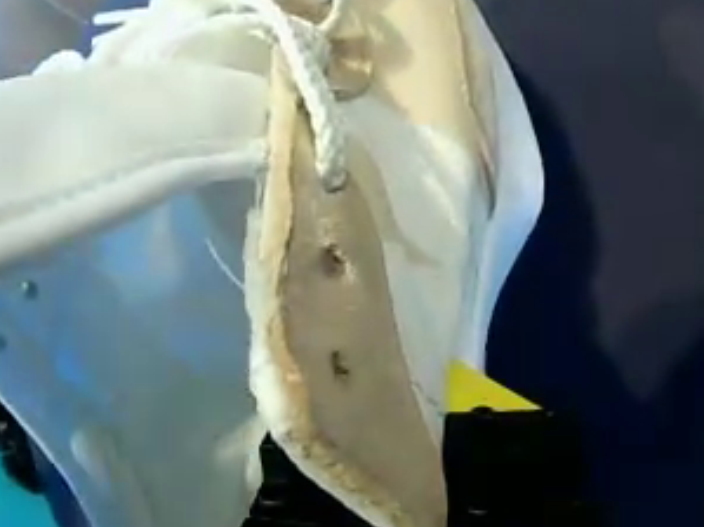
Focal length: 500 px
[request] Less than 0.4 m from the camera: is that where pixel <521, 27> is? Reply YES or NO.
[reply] YES
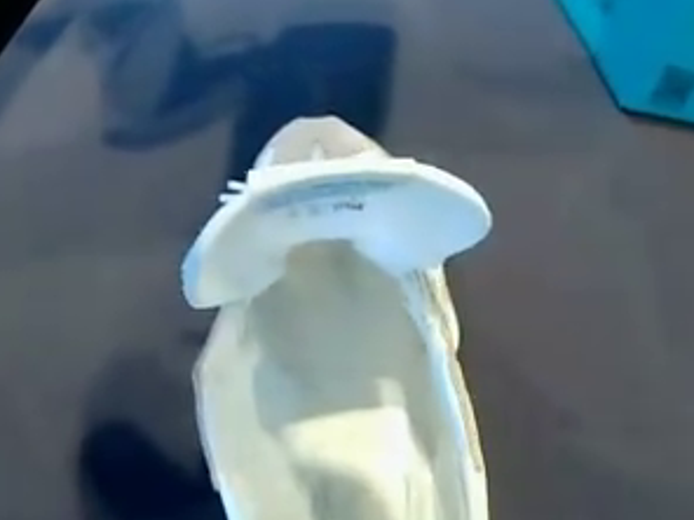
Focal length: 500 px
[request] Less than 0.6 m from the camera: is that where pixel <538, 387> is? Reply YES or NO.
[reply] YES
